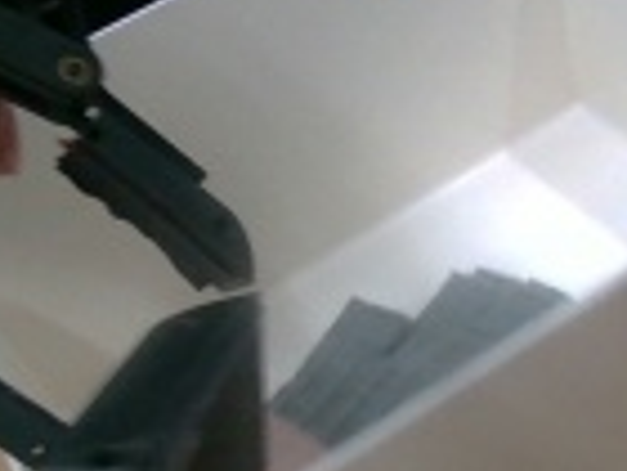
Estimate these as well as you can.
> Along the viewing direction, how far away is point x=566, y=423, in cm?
around 21.6 cm
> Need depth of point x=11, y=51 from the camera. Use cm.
around 18.2 cm
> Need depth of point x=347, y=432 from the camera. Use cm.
around 35.4 cm
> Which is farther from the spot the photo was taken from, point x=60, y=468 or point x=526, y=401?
point x=526, y=401
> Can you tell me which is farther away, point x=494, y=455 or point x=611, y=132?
point x=611, y=132
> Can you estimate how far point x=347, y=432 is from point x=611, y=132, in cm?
around 19.2 cm
